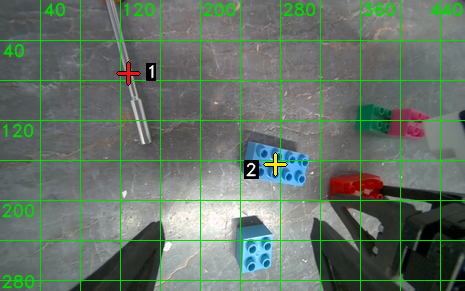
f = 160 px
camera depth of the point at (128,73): 4.8 inches
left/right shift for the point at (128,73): 3.2 inches to the left
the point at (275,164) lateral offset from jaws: 1.6 inches to the right
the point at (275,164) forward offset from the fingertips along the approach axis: 2.8 inches
